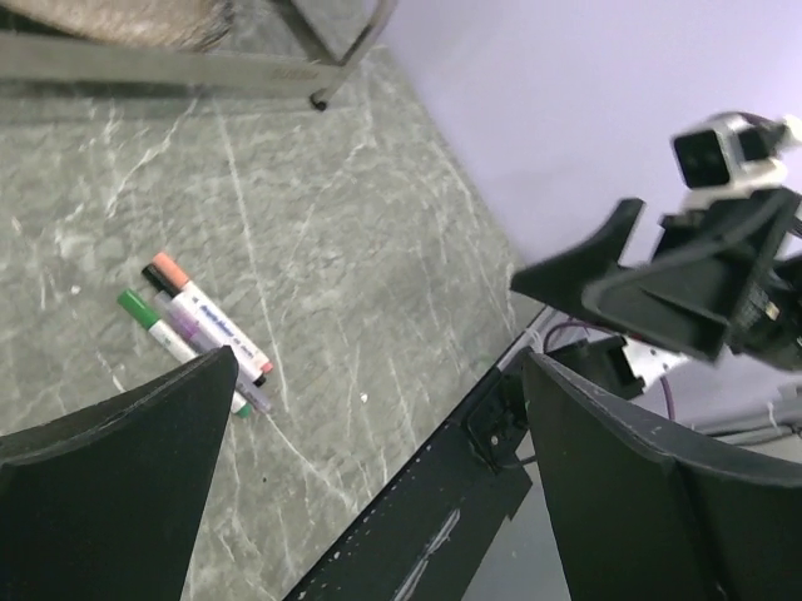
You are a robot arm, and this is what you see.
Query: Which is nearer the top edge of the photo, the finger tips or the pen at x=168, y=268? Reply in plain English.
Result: The pen at x=168, y=268 is nearer the top of the photo than the finger tips.
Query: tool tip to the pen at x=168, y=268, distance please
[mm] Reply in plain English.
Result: From the fingertips, the distance to the pen at x=168, y=268 comes to 280 millimetres.
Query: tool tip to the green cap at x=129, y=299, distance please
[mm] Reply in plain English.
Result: From the fingertips, the distance to the green cap at x=129, y=299 comes to 269 millimetres.
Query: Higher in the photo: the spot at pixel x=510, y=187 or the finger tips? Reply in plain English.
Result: The spot at pixel x=510, y=187 is higher in the photo.
